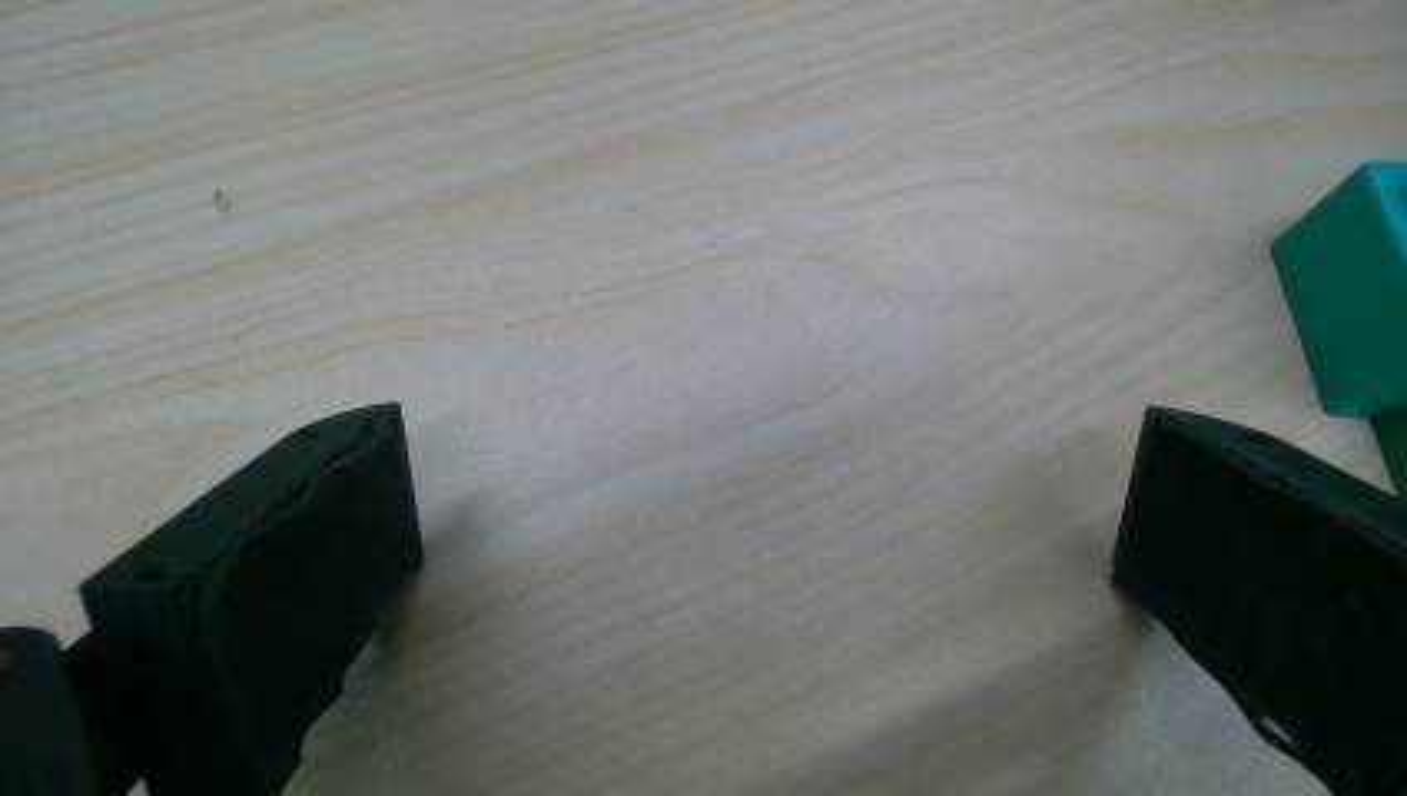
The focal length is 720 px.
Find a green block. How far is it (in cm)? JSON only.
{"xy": [1342, 253], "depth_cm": 10.4}
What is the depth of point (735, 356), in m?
0.110
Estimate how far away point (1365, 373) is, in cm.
10.0
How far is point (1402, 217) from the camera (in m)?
0.097
